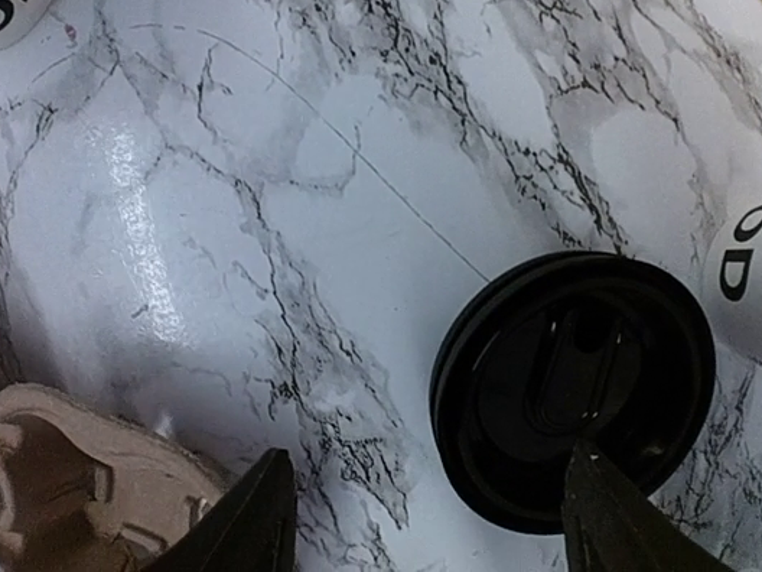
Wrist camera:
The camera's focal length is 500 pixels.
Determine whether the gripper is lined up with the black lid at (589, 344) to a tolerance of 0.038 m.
no

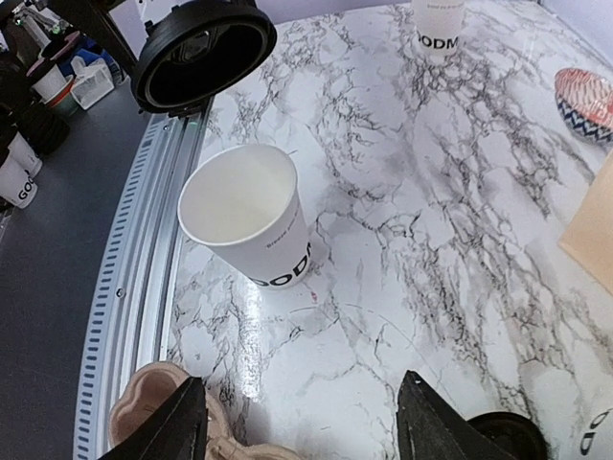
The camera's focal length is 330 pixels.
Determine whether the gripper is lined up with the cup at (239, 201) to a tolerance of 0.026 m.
no

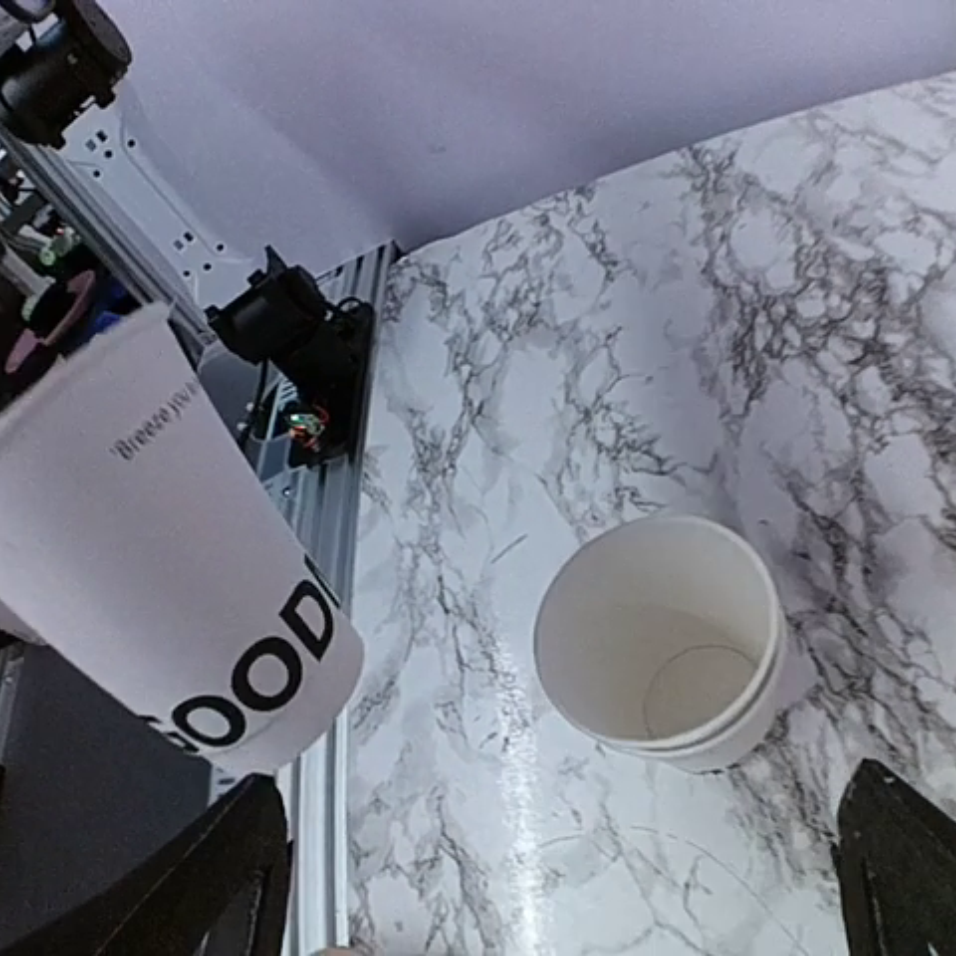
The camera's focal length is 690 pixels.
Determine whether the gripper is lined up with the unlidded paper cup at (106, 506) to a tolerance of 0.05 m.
no

